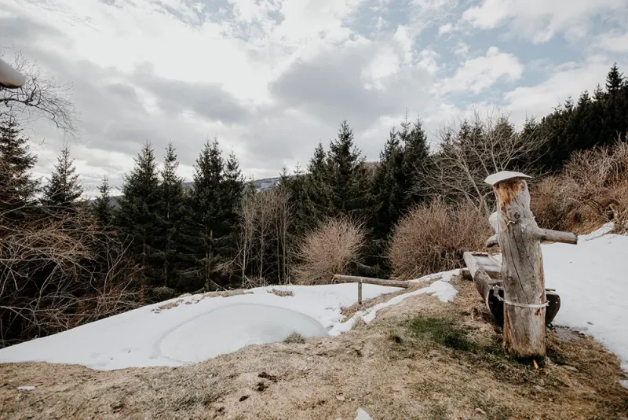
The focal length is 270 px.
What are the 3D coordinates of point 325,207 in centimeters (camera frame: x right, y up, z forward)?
(76, 18, 1778)

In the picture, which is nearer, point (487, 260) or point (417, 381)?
point (417, 381)

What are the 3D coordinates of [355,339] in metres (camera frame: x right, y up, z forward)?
(0.63, -1.93, 4.02)

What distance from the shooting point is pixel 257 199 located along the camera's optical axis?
1994 cm

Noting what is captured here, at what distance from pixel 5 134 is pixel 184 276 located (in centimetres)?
1248

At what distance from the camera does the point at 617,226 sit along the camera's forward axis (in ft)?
29.0

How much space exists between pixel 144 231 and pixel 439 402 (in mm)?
19423

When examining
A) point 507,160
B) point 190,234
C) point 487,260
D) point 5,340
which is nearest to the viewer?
point 487,260

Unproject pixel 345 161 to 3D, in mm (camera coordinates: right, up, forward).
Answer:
(2150, 3265, 18125)

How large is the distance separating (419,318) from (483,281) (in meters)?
1.36

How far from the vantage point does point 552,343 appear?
3.29 metres

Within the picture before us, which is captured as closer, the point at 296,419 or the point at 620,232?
the point at 296,419

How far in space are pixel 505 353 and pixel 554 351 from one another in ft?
2.01

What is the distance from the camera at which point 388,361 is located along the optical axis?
10.3 feet

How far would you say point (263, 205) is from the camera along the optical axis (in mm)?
19609

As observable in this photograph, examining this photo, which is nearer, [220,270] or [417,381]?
[417,381]

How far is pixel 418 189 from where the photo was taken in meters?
16.6

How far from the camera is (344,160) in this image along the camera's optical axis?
59.7 ft

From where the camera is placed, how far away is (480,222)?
1091 centimetres

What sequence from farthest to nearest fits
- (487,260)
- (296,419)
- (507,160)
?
(507,160), (487,260), (296,419)

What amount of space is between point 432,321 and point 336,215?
12794 mm

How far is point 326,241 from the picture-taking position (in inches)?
534

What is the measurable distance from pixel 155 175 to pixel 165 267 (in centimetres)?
643
